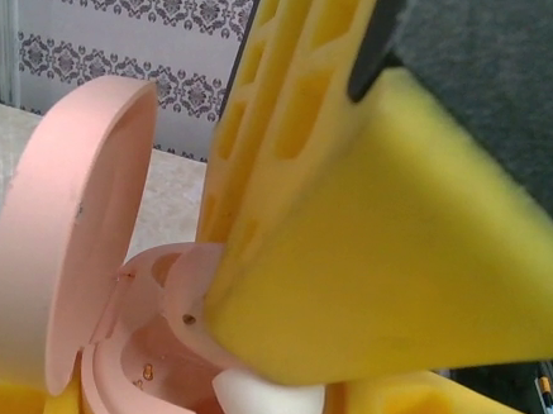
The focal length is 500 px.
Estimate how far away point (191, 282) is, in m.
0.072
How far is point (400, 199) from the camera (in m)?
0.041
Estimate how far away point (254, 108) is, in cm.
7.4
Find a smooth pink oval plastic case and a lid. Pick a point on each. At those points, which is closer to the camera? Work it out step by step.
Smooth pink oval plastic case: at (170, 352), depth ≈ 7.3 cm
Lid: at (66, 223), depth ≈ 5.1 cm
Depths: 5.1 < 7.3
Closer to the camera: lid
